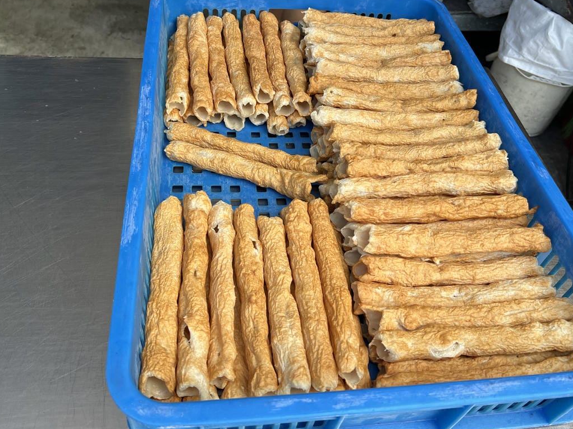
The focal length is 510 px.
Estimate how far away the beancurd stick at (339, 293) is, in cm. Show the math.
Endpoints: (318, 199), (358, 388)
Real span ≈ 18.9 cm
Apparent span = √((358 - 318)² + (388 - 199)²) = 193 px
Distance from the camera = focal length · real span / apparent span = 510 · 18.9 / 193 = 49.9 cm
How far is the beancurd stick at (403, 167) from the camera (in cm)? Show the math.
Endpoints: (334, 169), (508, 160)
Real span ≈ 20.9 cm
Apparent span = √((508 - 334)² + (169 - 160)²) = 174 px
Distance from the camera = focal length · real span / apparent span = 510 · 20.9 / 174 = 61.3 cm
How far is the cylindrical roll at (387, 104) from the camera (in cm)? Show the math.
Endpoints: (317, 99), (476, 101)
Real span ≈ 21.6 cm
Apparent span = √((476 - 317)² + (101 - 99)²) = 159 px
Distance from the camera = focal length · real span / apparent span = 510 · 21.6 / 159 = 69.3 cm
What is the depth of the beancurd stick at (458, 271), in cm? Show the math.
Endpoints: (351, 270), (542, 271)
Real span ≈ 19.6 cm
Apparent span = √((542 - 351)² + (271 - 270)²) = 191 px
Distance from the camera = focal length · real span / apparent span = 510 · 19.6 / 191 = 52.3 cm
